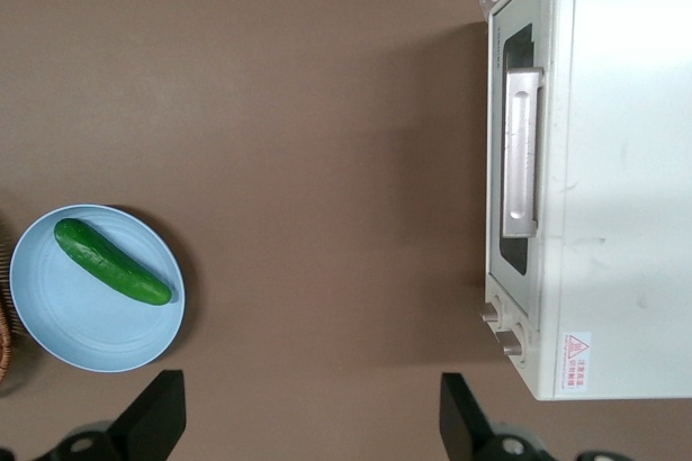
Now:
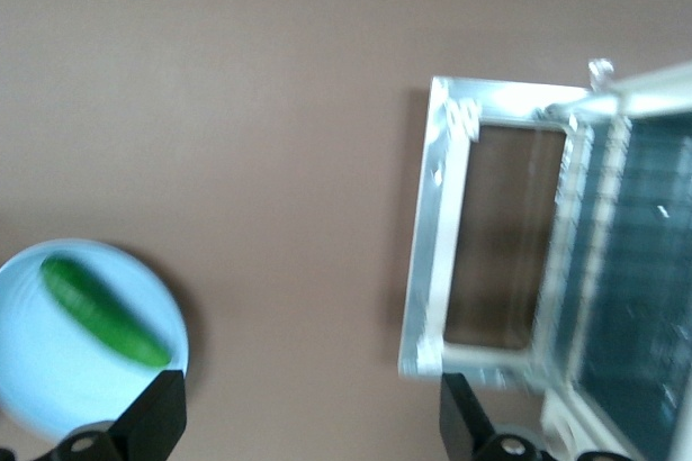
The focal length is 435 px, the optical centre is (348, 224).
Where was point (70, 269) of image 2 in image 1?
[77, 229]
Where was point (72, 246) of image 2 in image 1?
[77, 210]
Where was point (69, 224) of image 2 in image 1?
[72, 193]
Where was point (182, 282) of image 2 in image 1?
[172, 230]
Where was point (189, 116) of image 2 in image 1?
[157, 89]
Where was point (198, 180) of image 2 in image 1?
[172, 142]
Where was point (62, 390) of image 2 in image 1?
[87, 334]
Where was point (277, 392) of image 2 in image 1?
[263, 315]
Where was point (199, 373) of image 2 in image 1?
[197, 306]
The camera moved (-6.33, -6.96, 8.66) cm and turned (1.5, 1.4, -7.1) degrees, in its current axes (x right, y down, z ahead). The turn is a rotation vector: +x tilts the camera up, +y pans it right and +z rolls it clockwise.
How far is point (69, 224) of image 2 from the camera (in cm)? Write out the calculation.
Same point in image 1: (72, 193)
Lens distortion: small
Corrected for the turn = (72, 193) rotated by (-1.5, -1.4, 7.1) degrees = (63, 169)
Disparity in y = 169 - 224 = -55 px
Pixels from centre = 169 - 224 = -55 px
Depth = (focal length * move down - pixels from centre * move ahead) / disparity = (435 * (-6.96) - (-55) * 8.66) / (-55) = (-3027.6 - (-476.3)) / (-55) = -2551.3 / (-55) = 46.4 cm
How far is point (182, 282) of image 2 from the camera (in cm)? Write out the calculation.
Same point in image 1: (172, 230)
Lens distortion: small
Corrected for the turn = (172, 230) rotated by (-1.5, -1.4, 7.1) degrees = (159, 219)
Disparity in y = 219 - 282 = -63 px
Pixels from centre = 219 - 224 = -5 px
Depth = (focal length * move down - pixels from centre * move ahead) / disparity = (435 * (-6.96) - (-5) * 8.66) / (-63) = (-3027.6 - (-43.3)) / (-63) = -2984.3 / (-63) = 47.4 cm
